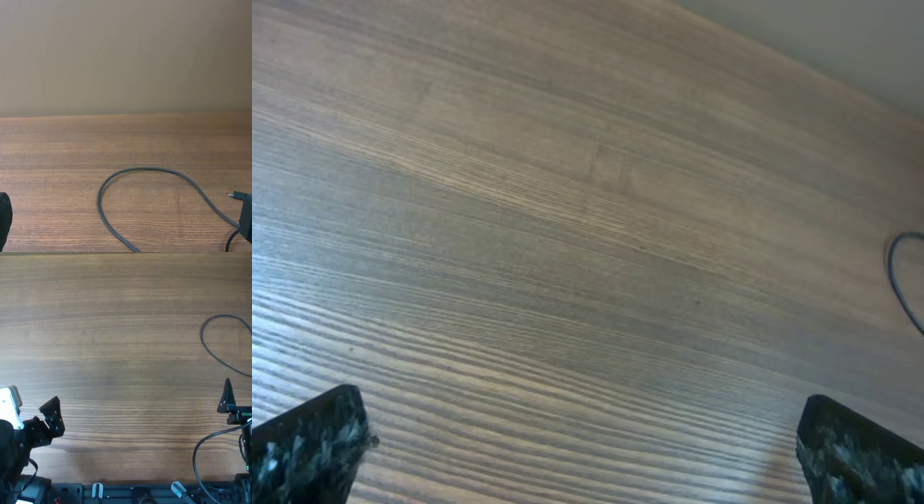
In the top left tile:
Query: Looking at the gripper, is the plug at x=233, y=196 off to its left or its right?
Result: right
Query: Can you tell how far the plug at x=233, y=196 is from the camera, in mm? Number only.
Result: 354
